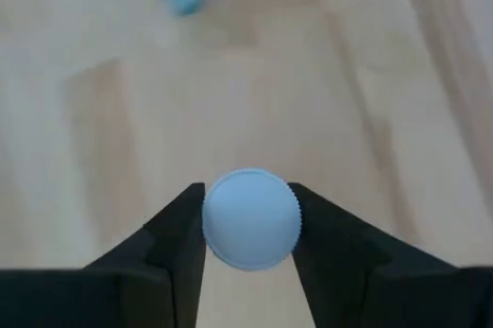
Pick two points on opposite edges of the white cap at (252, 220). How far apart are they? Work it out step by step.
True size ≈ 2.7 cm
Opposite edges: (252, 169), (252, 270)
Size in the image = 270 - 169 = 101 px
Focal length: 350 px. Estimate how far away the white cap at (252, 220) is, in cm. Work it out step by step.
Distance from the camera = focal length · true size / size in the image = 350 · 2.7 / 101 = 9.4 cm
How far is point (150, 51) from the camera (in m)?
0.23
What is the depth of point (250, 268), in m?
0.09
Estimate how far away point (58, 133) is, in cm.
23.9
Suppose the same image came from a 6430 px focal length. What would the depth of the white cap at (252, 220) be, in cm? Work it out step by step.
Distance from the camera = focal length · true size / size in the image = 6430 · 2.7 / 101 = 171.9 cm
